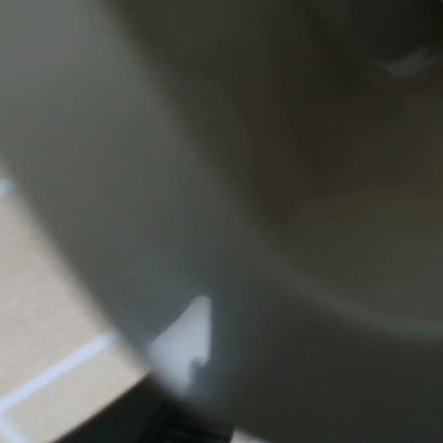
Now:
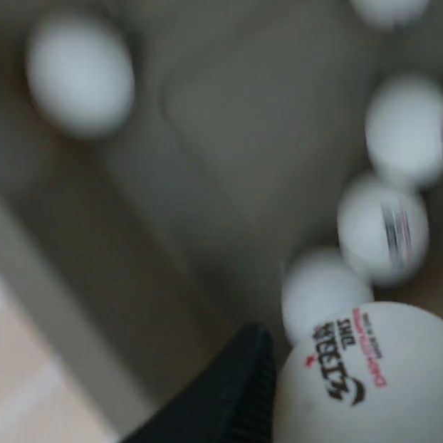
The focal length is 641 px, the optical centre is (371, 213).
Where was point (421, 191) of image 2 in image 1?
out of view
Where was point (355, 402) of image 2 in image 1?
moved
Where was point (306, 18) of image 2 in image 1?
out of view
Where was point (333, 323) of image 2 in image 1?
moved
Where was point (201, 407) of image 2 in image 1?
on the gripper
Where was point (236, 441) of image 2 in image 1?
on the gripper
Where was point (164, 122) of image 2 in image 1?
out of view
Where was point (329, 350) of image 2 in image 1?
moved
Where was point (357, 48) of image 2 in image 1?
out of view
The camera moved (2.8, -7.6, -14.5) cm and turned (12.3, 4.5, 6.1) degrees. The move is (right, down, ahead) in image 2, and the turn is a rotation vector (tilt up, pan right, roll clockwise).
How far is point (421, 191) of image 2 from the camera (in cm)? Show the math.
In image 1: out of view, so can't triangulate
Estimated depth ≈ 30.6 cm
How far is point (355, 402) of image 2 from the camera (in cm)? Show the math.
In image 1: it moved, so can't triangulate
Estimated depth ≈ 9.5 cm
